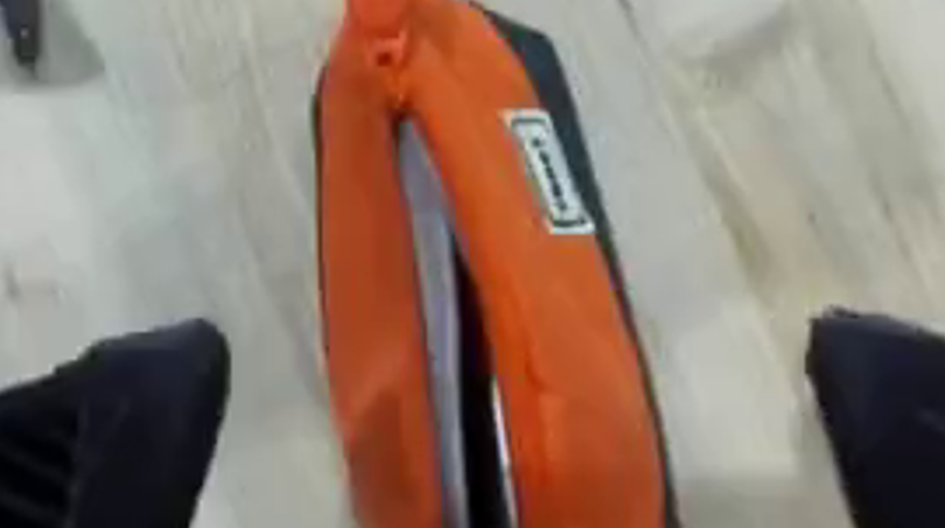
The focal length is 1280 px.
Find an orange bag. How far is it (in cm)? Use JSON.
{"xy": [484, 365], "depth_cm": 29.5}
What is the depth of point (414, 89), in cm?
30.4
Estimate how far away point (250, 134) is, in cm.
40.0
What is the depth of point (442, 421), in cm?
29.2
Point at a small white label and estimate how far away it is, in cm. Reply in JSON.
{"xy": [533, 124], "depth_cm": 35.1}
